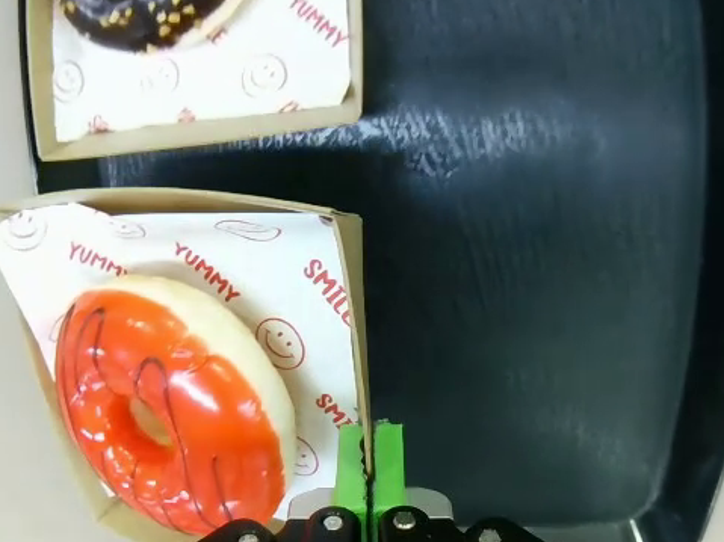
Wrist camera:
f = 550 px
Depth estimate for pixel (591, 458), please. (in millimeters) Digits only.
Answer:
218
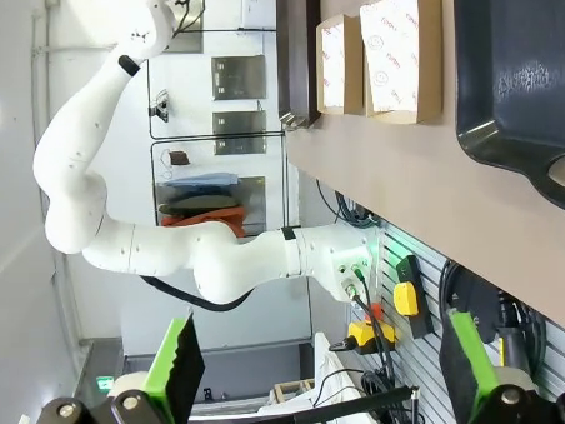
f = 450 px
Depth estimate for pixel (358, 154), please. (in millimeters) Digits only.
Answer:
653
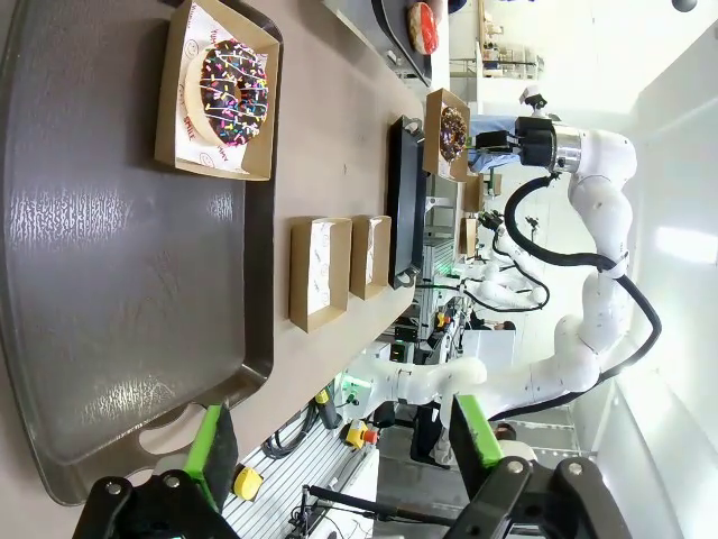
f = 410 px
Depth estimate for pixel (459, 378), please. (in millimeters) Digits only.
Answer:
1075
